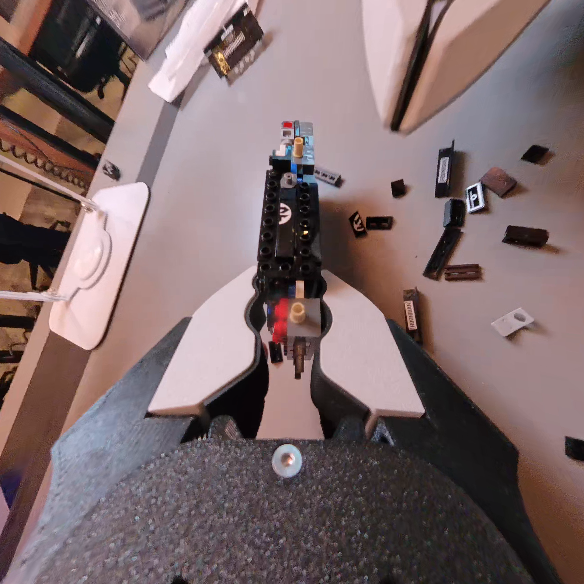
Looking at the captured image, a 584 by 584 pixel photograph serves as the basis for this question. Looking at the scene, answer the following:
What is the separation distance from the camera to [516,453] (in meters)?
0.109

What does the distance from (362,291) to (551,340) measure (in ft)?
0.302

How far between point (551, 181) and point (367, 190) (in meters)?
0.096

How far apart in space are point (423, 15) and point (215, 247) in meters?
0.211

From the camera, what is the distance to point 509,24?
0.202ft

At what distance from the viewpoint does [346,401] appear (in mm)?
65

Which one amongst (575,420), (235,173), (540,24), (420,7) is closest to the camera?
(420,7)

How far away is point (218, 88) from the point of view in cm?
30.1

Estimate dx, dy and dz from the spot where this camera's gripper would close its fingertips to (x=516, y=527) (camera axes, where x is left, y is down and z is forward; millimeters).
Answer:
(-42, 52, -99)

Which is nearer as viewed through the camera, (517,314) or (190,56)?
(517,314)

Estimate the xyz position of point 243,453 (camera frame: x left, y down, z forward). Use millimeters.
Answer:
(10, 33, 50)

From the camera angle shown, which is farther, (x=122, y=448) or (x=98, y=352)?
(x=98, y=352)

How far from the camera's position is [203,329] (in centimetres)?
8.6

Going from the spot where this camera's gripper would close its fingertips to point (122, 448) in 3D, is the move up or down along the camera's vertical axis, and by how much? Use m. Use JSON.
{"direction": "down", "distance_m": 0.044}

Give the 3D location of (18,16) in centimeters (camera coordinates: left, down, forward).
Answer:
(145.0, -146.0, 130.0)

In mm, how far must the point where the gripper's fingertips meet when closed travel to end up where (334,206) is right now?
79

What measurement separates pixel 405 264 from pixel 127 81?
99.27 inches

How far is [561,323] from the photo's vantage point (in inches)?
4.53

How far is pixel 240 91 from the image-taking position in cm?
27.8

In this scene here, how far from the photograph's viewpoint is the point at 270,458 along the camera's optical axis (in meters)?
0.049

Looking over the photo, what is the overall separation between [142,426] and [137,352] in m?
0.244

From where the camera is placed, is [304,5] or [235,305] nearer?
[235,305]

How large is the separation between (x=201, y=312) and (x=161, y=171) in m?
0.312

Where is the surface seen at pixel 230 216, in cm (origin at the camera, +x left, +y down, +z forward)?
(6.1, -7.4, 24.1)

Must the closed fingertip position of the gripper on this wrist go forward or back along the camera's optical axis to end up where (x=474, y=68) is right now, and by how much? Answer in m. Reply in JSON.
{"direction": "back", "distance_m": 0.075}

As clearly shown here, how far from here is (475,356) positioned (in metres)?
0.128

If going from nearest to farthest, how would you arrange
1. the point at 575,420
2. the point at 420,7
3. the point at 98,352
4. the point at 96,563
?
the point at 96,563 → the point at 420,7 → the point at 575,420 → the point at 98,352
